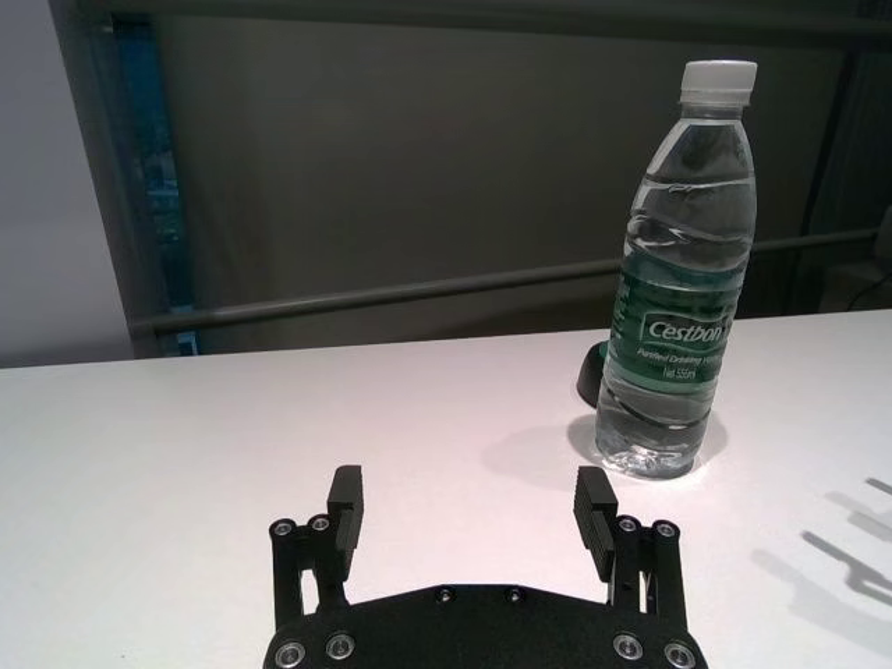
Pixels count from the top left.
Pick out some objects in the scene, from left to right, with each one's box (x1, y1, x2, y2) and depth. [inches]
1. black and green object: [577, 340, 609, 407]; 15.9 in
2. clear plastic water bottle: [595, 61, 757, 478]; 10.6 in

